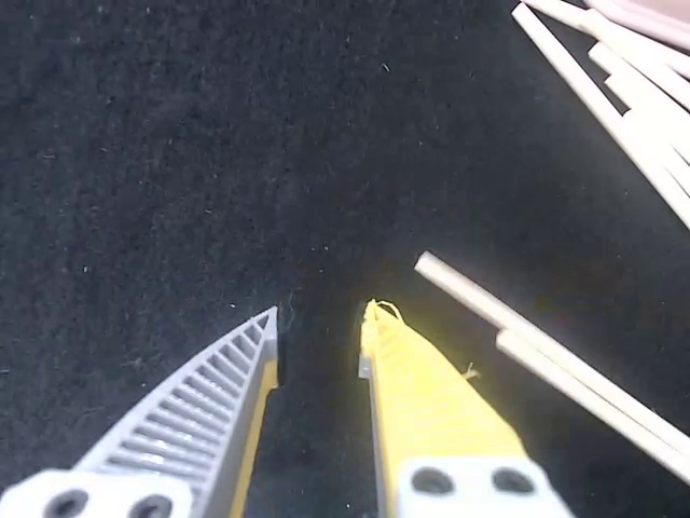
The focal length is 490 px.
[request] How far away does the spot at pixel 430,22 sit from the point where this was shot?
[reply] roughly 0.161 m
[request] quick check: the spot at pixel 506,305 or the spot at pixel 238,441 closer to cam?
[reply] the spot at pixel 238,441
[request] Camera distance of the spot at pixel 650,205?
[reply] roughly 0.165 m
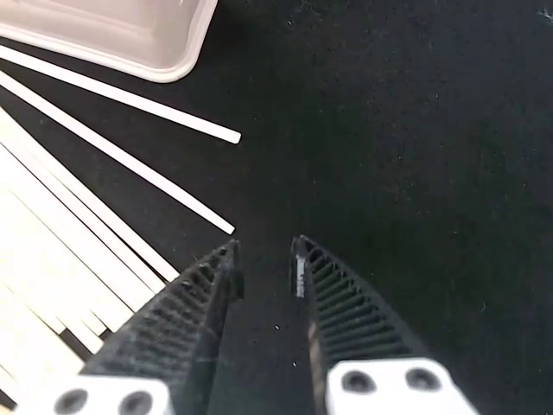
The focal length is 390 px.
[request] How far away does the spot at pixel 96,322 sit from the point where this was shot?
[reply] roughly 0.173 m
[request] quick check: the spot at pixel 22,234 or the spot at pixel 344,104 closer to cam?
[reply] the spot at pixel 22,234
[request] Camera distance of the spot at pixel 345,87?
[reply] roughly 0.212 m
